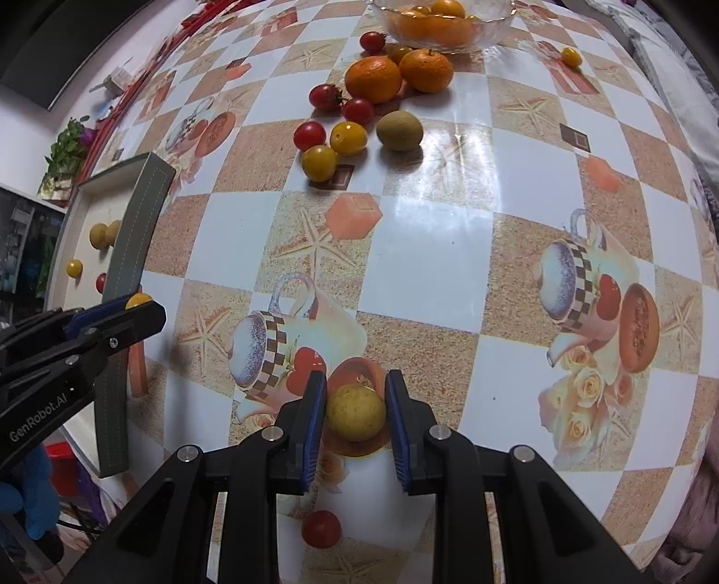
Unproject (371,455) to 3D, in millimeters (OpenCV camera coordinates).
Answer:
(6, 83, 127)

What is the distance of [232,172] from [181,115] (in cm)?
16.3

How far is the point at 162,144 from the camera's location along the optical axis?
0.22m

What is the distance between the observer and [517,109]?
0.15m

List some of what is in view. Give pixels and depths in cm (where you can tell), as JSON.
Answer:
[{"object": "small yellow tomato", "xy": [571, 56]}, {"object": "glass bowl", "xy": [490, 22]}, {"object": "single red tomato", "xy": [321, 528], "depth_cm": 10.8}, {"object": "pale brown-green round fruit", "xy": [356, 412], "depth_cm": 10.7}]

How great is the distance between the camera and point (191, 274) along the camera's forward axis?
0.564 feet

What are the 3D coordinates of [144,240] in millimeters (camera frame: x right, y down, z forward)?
(-179, -46, 184)

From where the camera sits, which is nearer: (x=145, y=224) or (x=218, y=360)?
(x=218, y=360)

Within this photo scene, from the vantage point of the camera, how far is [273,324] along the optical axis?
15.1cm

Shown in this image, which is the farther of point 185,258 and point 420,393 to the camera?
point 185,258

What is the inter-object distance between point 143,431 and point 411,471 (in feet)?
0.74

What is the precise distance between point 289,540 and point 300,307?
0.496 ft

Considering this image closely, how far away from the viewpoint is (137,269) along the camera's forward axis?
0.18 metres

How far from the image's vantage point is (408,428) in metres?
0.08

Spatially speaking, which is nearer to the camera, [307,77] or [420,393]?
[420,393]

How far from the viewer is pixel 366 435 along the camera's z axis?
111 millimetres

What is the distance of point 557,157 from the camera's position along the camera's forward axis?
13.5 cm

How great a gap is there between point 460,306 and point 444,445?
0.259 feet
